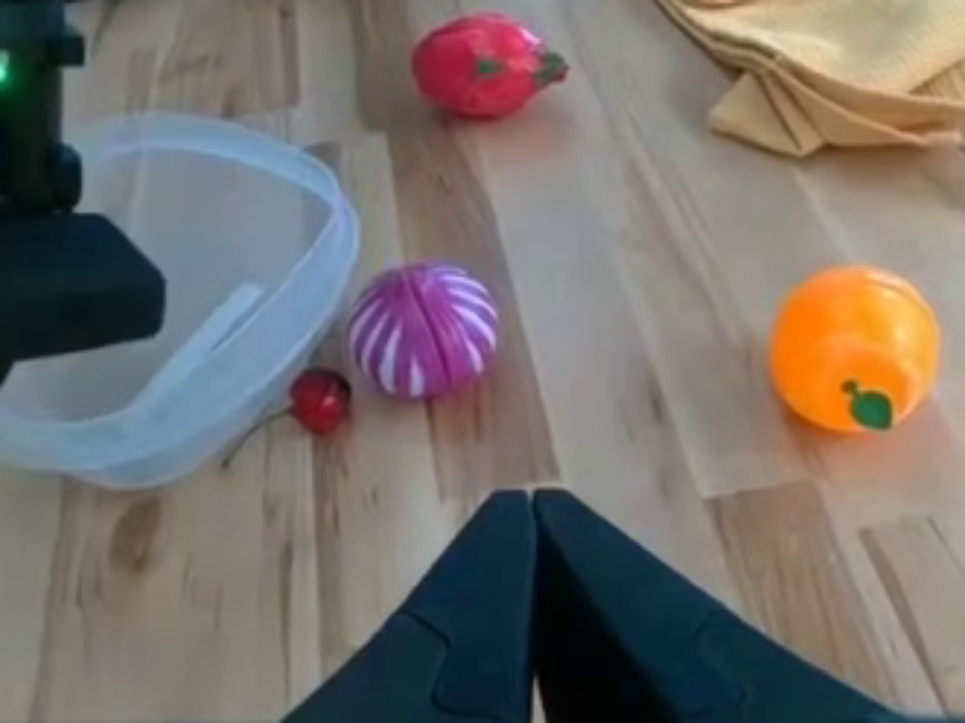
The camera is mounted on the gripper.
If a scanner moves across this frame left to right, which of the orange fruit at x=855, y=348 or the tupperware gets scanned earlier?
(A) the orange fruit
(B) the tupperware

B

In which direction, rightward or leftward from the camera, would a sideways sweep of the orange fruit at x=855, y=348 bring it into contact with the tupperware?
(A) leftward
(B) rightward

A

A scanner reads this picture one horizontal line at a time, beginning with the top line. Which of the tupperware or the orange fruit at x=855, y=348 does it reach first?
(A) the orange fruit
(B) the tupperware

B

